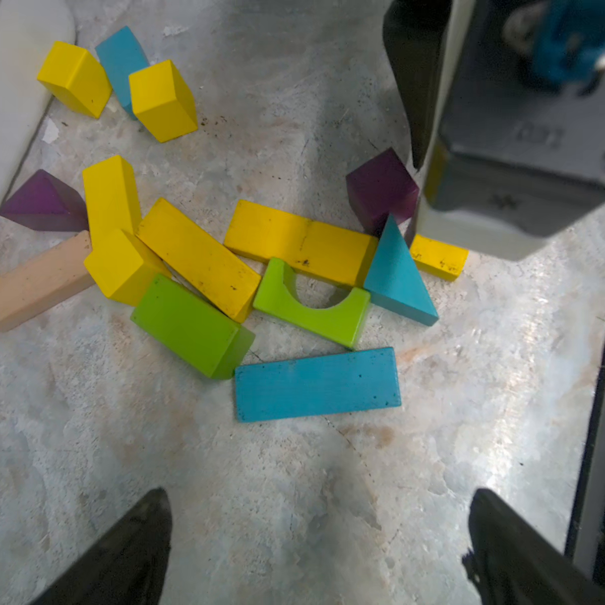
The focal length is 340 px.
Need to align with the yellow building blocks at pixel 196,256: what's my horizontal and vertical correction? 2.9 inches left, then 0.8 inches up
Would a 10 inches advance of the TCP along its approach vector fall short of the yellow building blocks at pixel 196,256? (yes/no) no
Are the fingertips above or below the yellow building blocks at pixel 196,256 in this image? below
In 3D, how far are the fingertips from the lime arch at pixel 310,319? 3.7 inches
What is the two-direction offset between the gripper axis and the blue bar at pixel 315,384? 0.1 inches left, then 1.2 inches down
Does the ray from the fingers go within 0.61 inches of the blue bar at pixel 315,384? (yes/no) no
